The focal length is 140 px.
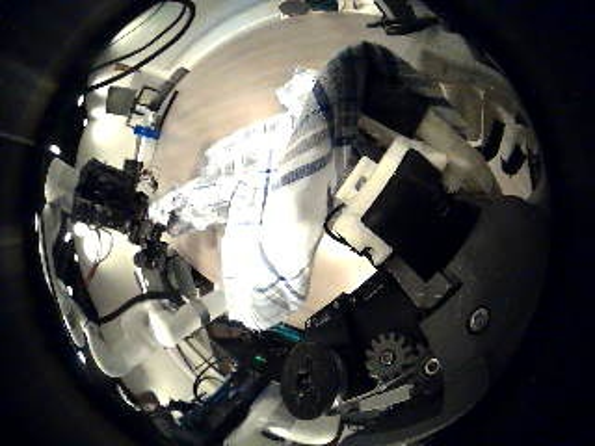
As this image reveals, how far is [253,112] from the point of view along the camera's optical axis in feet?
0.999

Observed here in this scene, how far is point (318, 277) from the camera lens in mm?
262

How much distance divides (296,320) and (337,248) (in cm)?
20.5

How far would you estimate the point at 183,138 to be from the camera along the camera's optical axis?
0.468 meters

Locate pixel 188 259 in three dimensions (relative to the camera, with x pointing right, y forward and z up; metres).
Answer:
(-0.408, 0.461, -0.157)

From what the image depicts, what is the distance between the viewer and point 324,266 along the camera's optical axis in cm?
25.6

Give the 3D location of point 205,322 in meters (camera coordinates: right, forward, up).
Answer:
(-0.297, 0.357, -0.351)

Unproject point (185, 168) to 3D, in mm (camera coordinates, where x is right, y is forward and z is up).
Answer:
(-423, 447, 202)

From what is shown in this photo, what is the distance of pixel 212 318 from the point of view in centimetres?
39.2

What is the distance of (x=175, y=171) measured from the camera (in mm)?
487

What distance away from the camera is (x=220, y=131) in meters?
0.358

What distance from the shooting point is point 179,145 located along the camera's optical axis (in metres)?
0.482

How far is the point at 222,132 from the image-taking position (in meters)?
0.354

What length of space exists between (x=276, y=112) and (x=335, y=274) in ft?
1.229
